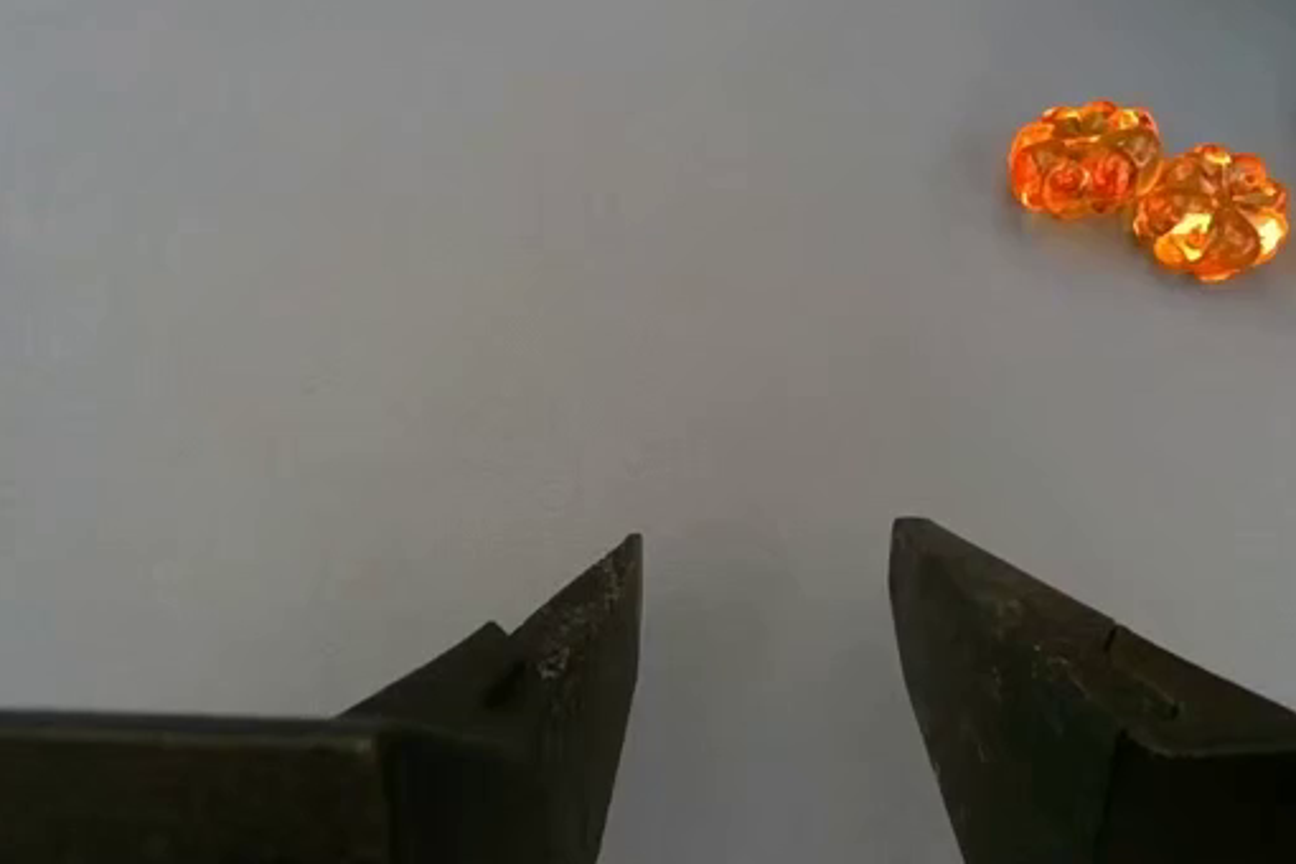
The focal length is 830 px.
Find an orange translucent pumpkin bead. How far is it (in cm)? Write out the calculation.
Pixel: (1086, 153)
Endpoints: (1076, 106), (1093, 212)
Apparent span = √((1093 - 1076)² + (212 - 106)²) = 107 px
Physical span ≈ 2.0 cm
Depth = focal length · physical span / apparent span = 830 · 2.0 / 107 = 15.5 cm
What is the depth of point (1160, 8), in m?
0.176
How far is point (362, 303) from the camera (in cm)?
14.7
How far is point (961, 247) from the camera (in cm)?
15.5
